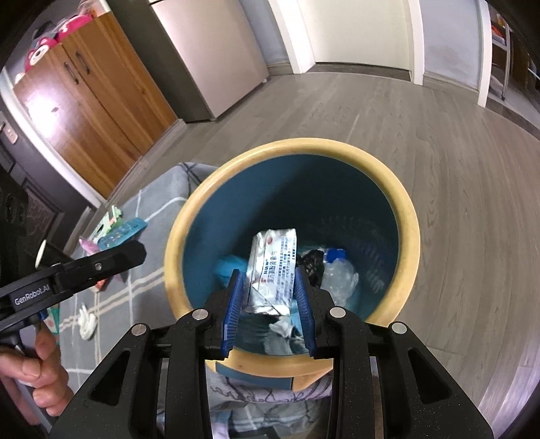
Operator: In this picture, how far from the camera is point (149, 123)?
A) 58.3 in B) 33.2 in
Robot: B
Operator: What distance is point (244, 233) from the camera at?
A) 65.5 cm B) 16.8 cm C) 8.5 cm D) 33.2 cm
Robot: D
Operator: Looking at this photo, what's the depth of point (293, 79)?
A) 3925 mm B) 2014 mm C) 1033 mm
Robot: C
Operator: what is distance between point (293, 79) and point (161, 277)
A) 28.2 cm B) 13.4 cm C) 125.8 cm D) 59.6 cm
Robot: C
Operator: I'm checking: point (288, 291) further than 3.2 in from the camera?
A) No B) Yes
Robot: B
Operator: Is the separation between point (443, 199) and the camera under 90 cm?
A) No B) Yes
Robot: B
